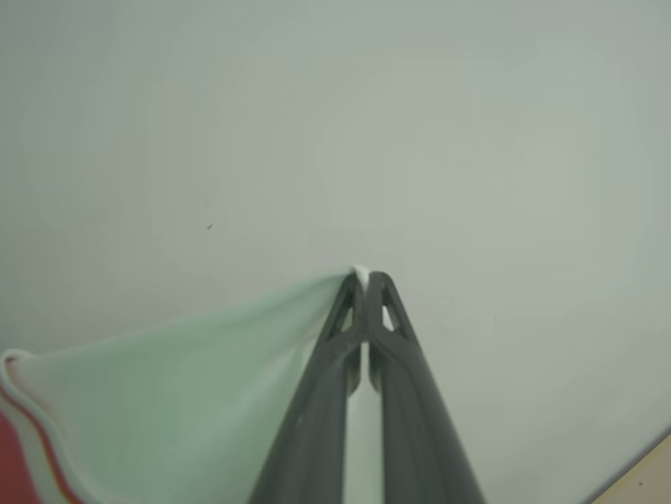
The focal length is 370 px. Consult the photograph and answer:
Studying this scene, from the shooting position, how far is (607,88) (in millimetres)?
324

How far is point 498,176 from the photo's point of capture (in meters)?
0.31

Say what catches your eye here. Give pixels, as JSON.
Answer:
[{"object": "white sleeve", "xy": [191, 409]}]

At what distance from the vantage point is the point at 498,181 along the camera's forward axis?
314 millimetres

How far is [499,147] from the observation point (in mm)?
307

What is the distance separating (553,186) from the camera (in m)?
0.34
